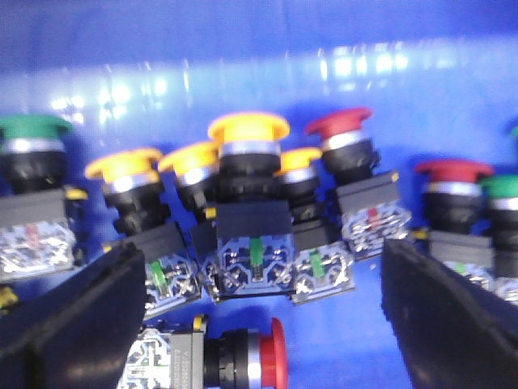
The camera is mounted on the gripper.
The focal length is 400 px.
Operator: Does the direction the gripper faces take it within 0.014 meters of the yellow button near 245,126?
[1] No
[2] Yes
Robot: 1
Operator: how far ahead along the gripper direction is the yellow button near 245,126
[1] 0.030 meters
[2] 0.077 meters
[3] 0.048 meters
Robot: 2
